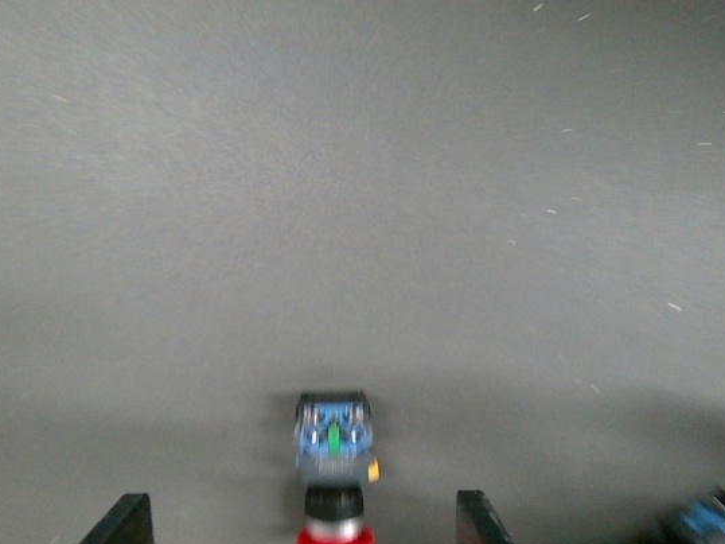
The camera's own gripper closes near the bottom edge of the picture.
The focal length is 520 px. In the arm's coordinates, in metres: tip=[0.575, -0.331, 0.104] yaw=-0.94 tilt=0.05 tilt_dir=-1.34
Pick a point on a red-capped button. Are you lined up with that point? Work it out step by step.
Red-capped button: at (335, 471)
Going straight down, the gripper lands at: (309, 441)
Error right in the image: about 0.012 m
Error up in the image: about -0.015 m
Image right, in the arm's axes = (cos(yaw), sin(yaw)) = (cos(-0.94), sin(-0.94)) = (0.590, -0.808)
Image up, in the arm's axes = (-sin(yaw), cos(yaw)) = (0.808, 0.590)
Move = error right * image right + error up * image up = 0.012 * (0.590, -0.808) + (-0.015) * (0.808, 0.590) = (-0.005, -0.019) m
Target = tip + move = (0.575, -0.331) + (-0.005, -0.019) = (0.570, -0.350) m
Distance to move = sqrt((-0.005)^2 + (-0.019)^2) = 0.01965 m
Lined up (within 0.02 m)? 0.01965 < 0.02, so yes
